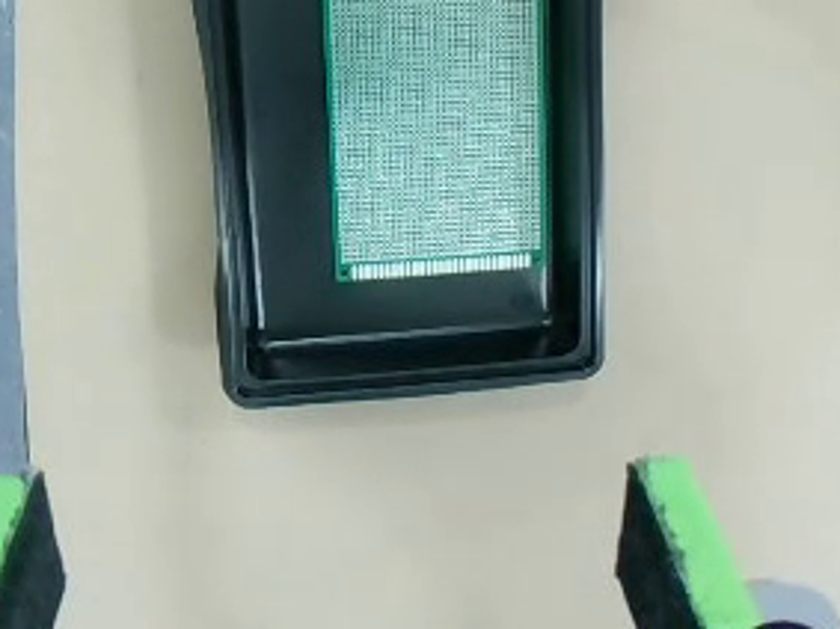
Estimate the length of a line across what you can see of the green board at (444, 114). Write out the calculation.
True size: about 7.9 cm
Opposite edges: (330, 119), (543, 111)
Size in the image = sqrt((543 - 330)^2 + (119 - 111)^2) = 213 px
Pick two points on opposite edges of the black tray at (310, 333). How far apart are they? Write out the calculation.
True size: about 13.1 cm
Opposite edges: (215, 135), (600, 108)
Size in the image = sqrt((600 - 215)^2 + (135 - 108)^2) = 386 px
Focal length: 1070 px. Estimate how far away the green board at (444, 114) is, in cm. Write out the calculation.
Distance = focal length * true size / size in the image = 1070 * 7.9 / 213 = 39.7 cm
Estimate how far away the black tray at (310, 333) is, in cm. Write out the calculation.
Distance = focal length * true size / size in the image = 1070 * 13.1 / 386 = 36.3 cm
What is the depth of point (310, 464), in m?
0.414
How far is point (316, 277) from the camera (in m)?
0.396
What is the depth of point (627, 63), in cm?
39.2
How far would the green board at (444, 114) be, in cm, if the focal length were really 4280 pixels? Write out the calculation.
Distance = focal length * true size / size in the image = 4280 * 7.9 / 213 = 158.7 cm
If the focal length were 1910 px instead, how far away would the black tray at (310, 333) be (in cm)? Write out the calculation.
Distance = focal length * true size / size in the image = 1910 * 13.1 / 386 = 64.8 cm
